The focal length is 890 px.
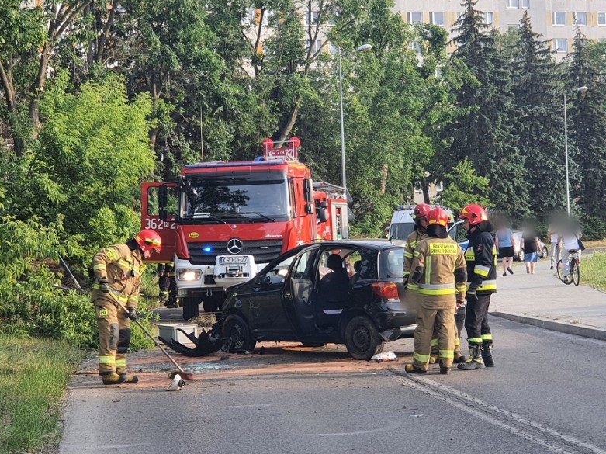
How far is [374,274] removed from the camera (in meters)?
11.3

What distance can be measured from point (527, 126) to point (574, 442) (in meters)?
58.3

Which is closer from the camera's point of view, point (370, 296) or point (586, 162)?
point (370, 296)

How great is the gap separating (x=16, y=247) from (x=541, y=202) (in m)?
52.1

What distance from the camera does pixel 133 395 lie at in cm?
978

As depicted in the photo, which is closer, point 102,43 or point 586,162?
point 102,43

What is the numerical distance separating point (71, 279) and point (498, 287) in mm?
11363

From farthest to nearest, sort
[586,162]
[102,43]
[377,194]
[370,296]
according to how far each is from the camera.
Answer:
[586,162] > [377,194] > [102,43] > [370,296]

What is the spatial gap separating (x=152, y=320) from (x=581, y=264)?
56.6 ft

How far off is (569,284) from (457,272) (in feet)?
43.2

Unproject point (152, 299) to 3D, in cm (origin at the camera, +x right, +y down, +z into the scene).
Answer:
(-389, 189, 2290)

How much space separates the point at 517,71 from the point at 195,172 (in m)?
53.9

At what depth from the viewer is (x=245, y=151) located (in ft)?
149

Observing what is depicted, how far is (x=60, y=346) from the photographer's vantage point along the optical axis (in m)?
13.5

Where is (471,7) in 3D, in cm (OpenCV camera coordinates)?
(1133, -1478, 5975)

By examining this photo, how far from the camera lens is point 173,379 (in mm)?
10121

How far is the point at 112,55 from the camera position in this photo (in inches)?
1431

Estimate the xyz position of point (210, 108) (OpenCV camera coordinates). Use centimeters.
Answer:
(-421, -541, 4038)

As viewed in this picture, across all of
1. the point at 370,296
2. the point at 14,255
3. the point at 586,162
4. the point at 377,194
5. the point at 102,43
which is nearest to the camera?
the point at 370,296

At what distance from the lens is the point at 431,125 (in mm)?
58902

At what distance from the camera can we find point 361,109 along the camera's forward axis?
4760 cm

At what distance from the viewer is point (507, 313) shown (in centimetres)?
1665

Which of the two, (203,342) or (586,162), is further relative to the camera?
(586,162)
